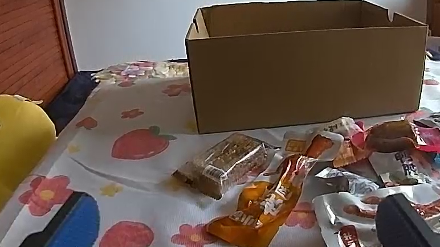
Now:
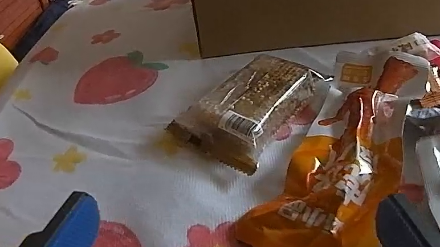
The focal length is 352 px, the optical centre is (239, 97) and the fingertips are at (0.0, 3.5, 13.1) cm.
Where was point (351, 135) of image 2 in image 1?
[278, 180]
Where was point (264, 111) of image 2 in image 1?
[229, 166]
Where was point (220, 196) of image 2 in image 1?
[201, 211]
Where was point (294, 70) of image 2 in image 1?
[253, 143]
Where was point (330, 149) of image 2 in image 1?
[266, 188]
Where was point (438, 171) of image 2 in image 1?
[327, 213]
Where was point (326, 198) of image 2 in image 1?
[254, 210]
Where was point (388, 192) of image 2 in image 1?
[290, 209]
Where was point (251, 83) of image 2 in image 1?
[224, 150]
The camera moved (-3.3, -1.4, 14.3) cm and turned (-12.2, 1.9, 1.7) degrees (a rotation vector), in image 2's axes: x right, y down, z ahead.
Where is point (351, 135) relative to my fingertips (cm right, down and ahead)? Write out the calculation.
In image 1: (278, 180)
Lens distortion: small
Without the rotation = (278, 180) rotated by (12.2, -1.9, -1.7) degrees = (267, 102)
Disparity in x = 267 - 351 = -84 px
Pixels from centre = 267 - 239 = 28 px
Depth = (focal length * move right - pixels from centre * move ahead) / disparity = (352 * (-3.3) - 28 * 14.3) / (-84) = (-1161.6 - 400.4) / (-84) = -1562 / (-84) = 18.6 cm
Right of the camera ≈ 6.1 cm
Down from the camera ≈ 2.1 cm
Offset = (right, down, depth) - fingertips = (6.1, 2.1, 18.6) - (0.0, 3.5, 13.1) = (6.1, -1.4, 5.5) cm
Between the fingers? no
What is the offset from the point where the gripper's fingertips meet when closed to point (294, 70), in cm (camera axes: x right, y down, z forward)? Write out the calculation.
In image 1: (253, 143)
Lens distortion: small
Without the rotation = (253, 143) rotated by (12.2, -1.9, -1.7) degrees = (241, 67)
Disparity in x = 241 - 294 = -53 px
Pixels from centre = 241 - 239 = 2 px
Depth = (focal length * move right - pixels from centre * move ahead) / disparity = (352 * (-3.3) - 2 * 14.3) / (-53) = (-1161.6 - 28.6) / (-53) = -1190.2 / (-53) = 22.5 cm
Right of the camera = (x - centre x) * depth / focal length = (294 - 239) * 22.5 / 352 = 3.5 cm
Down from the camera = (y - centre y) * depth / focal length = (70 - 97) * 22.5 / 352 = -1.7 cm
Offset = (right, down, depth) - fingertips = (3.5, -1.7, 22.5) - (0.0, 3.5, 13.1) = (3.5, -5.2, 9.4) cm
Between the fingers? no
